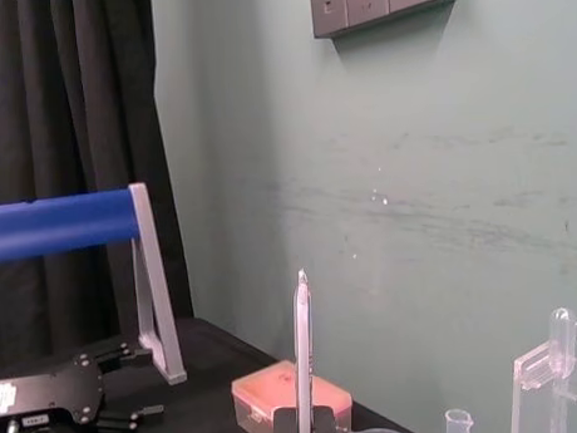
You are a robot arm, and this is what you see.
<question>Estimate the camera's range to the spot at pixel (x=430, y=285). Answer in inches. Just the number.</question>
<answer>32.2</answer>
<question>Estimate the camera's range to the spot at pixel (x=241, y=200). Answer in inches. Just the number.</question>
<answer>49.4</answer>
<question>Estimate the camera's range to the spot at pixel (x=514, y=129). Answer in inches. Just the number.</question>
<answer>26.2</answer>
<question>Estimate the camera's range to the spot at pixel (x=94, y=178). Answer in inches. Just the number.</question>
<answer>40.9</answer>
<question>Estimate the camera's range to the spot at pixel (x=371, y=360). Answer in inches. Just the number.</question>
<answer>38.0</answer>
<question>Estimate the camera's range to the spot at pixel (x=191, y=196). Answer in inches. Just the number.</question>
<answer>58.4</answer>
